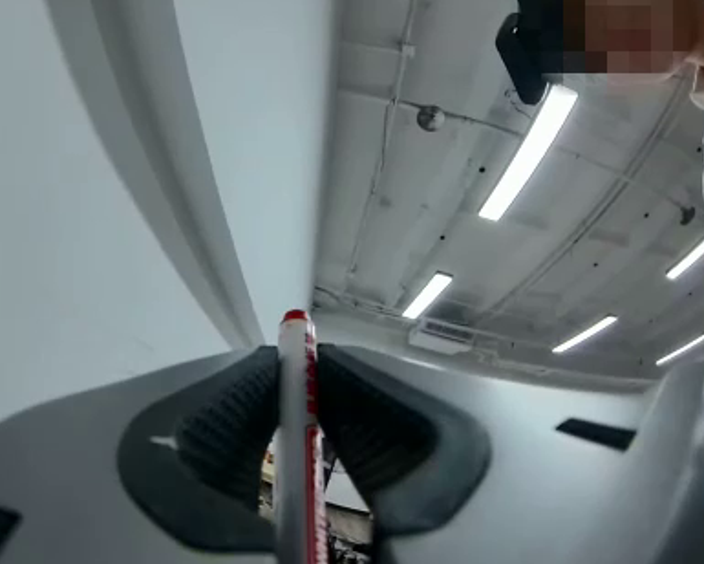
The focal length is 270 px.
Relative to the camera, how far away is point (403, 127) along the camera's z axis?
83.08 inches

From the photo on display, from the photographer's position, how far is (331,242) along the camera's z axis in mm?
3505

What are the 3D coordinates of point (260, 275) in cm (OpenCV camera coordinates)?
(-44.9, -2.2, 133.2)

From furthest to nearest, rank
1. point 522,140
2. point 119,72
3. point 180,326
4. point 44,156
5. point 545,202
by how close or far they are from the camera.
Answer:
point 545,202
point 522,140
point 180,326
point 119,72
point 44,156

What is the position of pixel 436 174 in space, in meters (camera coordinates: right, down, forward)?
(0.824, -0.974, 2.496)

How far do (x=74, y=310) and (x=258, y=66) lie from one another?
0.814 m

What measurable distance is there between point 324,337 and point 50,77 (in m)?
5.187

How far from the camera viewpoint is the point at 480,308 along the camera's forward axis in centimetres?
463.5

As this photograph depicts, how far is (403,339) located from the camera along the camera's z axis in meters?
5.510

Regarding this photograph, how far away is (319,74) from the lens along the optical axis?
1183mm

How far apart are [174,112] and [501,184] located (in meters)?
2.203

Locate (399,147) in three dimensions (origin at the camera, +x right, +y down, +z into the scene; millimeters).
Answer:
(461, -1171, 2297)

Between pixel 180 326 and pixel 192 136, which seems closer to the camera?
pixel 192 136

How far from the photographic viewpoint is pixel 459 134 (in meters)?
2.093

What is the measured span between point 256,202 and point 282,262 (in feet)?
2.607

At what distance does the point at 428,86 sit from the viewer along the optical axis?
1.686 m

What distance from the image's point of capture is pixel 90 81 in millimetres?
274

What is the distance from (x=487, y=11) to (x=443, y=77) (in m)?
0.536

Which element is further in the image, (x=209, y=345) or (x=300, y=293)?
(x=300, y=293)

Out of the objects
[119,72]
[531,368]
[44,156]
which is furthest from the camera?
[531,368]

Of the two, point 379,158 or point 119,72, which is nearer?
point 119,72

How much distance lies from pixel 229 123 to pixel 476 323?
205.99 inches

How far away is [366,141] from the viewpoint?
215.5cm
